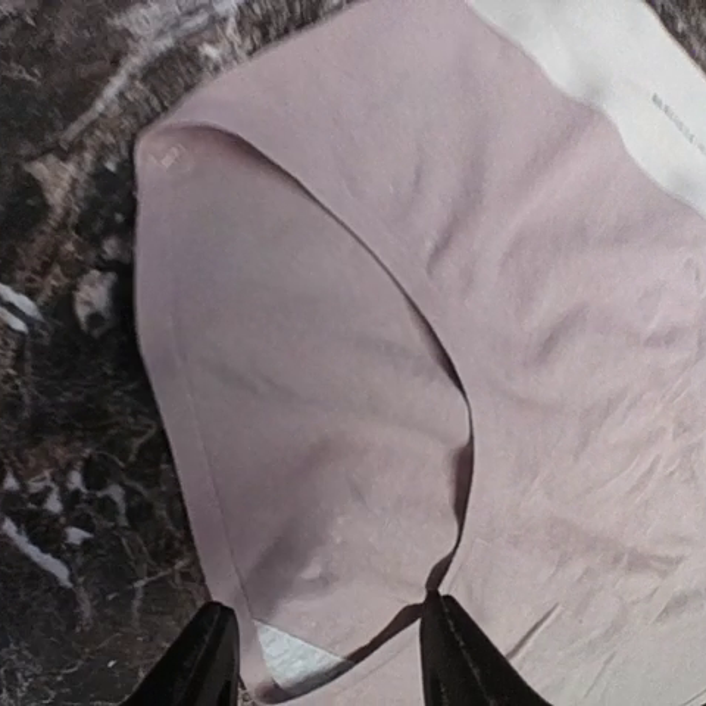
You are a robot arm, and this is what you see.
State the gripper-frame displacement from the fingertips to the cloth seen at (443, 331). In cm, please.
Right: 3 cm, up: 4 cm and forward: 6 cm.
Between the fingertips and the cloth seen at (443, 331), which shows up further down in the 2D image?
The fingertips.
